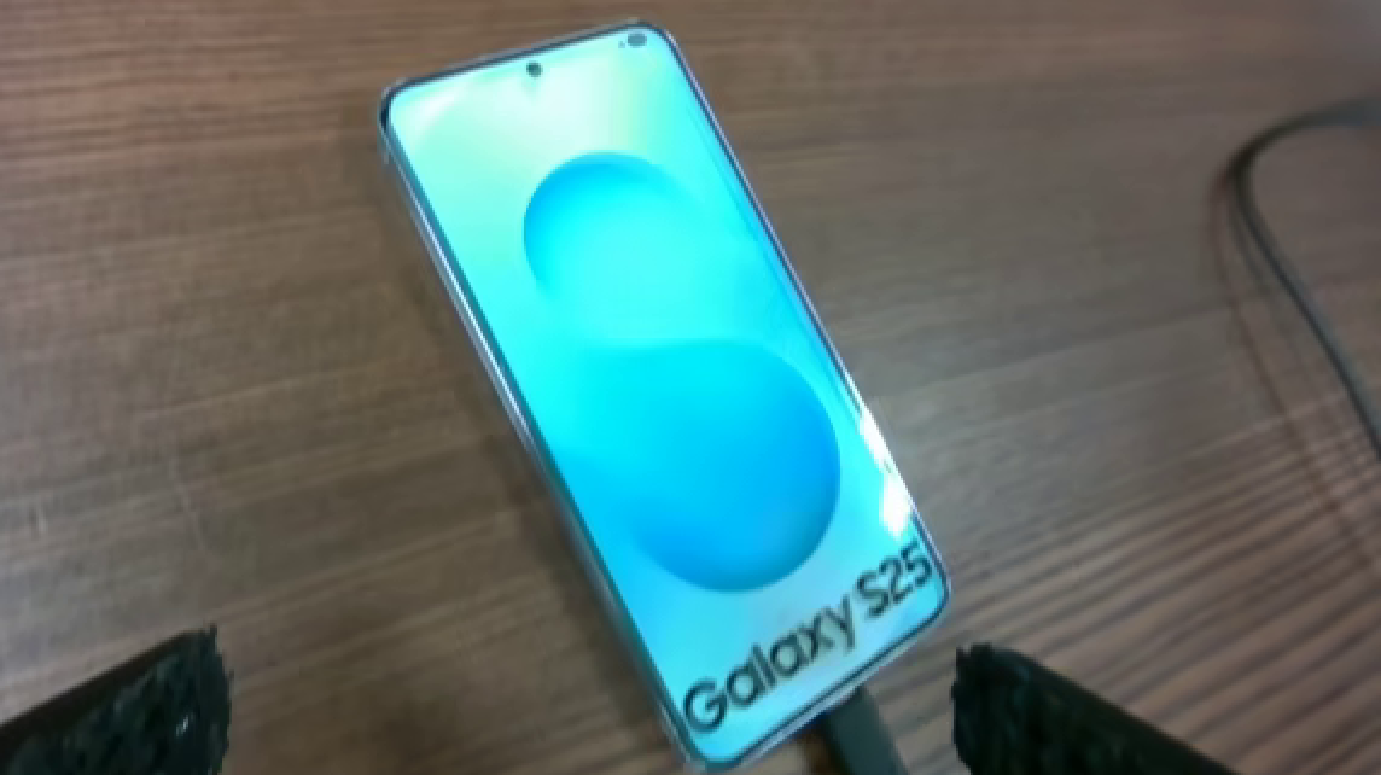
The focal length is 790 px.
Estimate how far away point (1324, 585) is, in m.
0.220
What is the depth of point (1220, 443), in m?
0.219
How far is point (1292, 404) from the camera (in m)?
0.234
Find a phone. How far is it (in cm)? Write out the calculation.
Location: (674, 389)
Endpoints: (505, 53), (835, 701)
Span in pixels = √((835 - 505)² + (701 - 53)²) = 727 px
Real span ≈ 14.6 cm
Distance from the camera = focal length × real span / span in pixels = 790 × 14.6 / 727 = 15.9 cm
